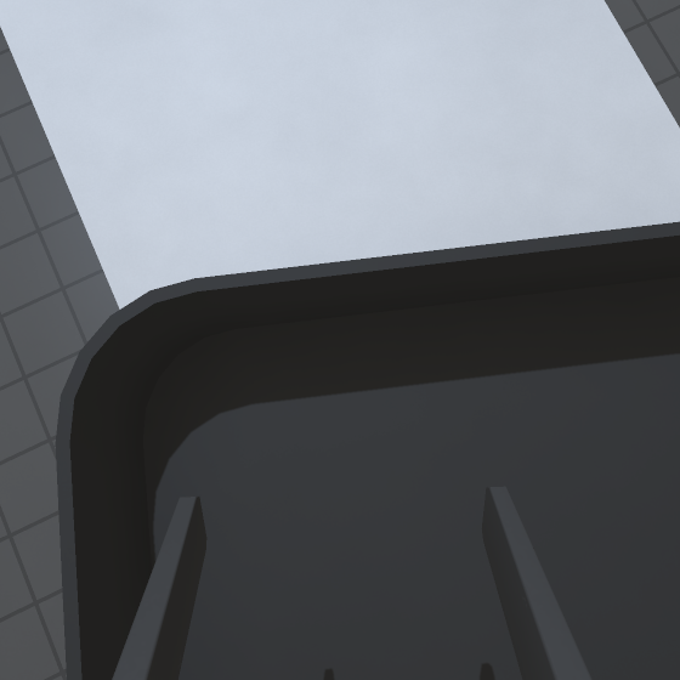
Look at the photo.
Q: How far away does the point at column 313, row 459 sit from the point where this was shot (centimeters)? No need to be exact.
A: 23 centimeters
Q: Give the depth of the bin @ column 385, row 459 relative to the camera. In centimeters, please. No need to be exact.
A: 23 centimeters
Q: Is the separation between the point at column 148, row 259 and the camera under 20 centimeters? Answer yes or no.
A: no
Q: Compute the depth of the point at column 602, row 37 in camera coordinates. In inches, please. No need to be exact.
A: 10 inches
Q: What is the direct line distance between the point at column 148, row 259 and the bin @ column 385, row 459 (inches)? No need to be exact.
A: 5 inches
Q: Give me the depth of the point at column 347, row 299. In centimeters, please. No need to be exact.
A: 21 centimeters
